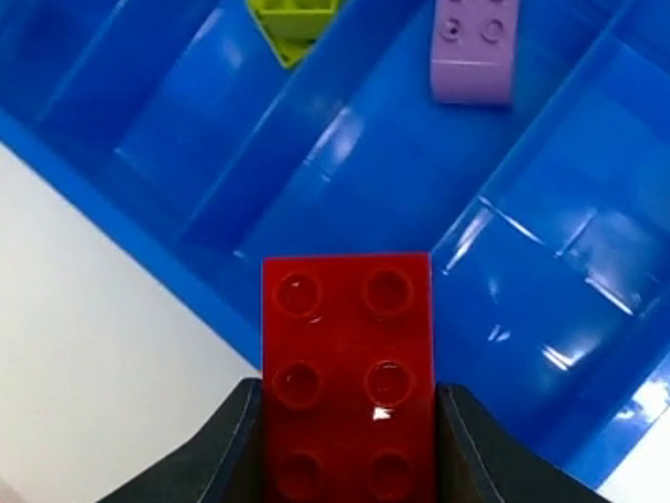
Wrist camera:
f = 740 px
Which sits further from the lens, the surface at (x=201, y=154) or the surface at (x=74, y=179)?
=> the surface at (x=201, y=154)
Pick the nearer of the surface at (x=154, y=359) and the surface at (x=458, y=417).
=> Looks like the surface at (x=458, y=417).
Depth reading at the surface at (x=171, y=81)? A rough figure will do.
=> Maybe 36 cm.
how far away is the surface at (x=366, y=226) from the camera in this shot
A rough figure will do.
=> About 33 cm from the camera.
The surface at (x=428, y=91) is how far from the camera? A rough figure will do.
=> Estimated at 33 cm.
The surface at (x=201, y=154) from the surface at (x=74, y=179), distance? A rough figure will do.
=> Around 8 cm, point to point.
